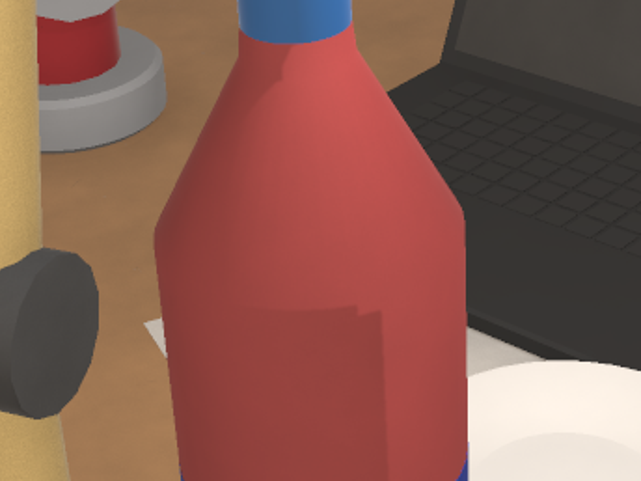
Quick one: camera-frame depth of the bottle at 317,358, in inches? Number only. 18.6
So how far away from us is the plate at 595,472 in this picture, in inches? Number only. 30.0
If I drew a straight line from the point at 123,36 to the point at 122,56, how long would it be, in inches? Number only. 1.2
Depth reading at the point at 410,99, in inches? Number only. 42.0
